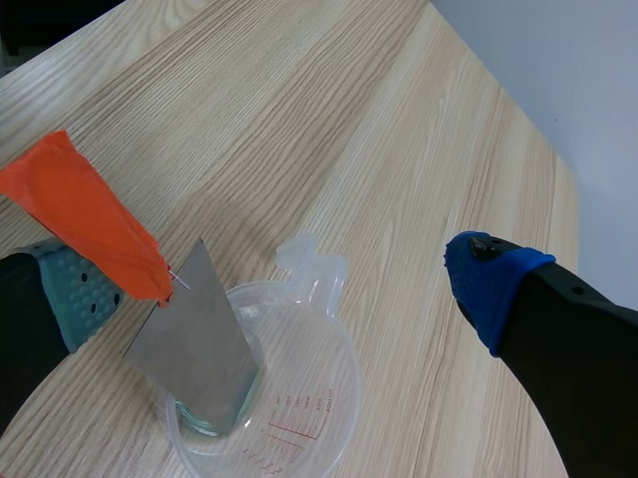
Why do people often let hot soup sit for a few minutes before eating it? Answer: They let it cool down so that it doesn't burn their mouth.
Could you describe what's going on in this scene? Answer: Two dark gripper fingers reach in from the sides over a surface with a light wood grain. Between them, toward the bottom, is a clear plastic container with red markings and a flat grey piece standing in it. A bright orange piece of material is at the tip of the left finger.
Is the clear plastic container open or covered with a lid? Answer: Open, with no lid.
Report the point-to-point distance between the point at column 296, row 423 and the orange tag located at column 91, row 213. [mm] Answer: roughly 174 mm
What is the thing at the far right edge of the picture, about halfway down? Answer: It looks like a black gripper finger with a blue covering on its tip.
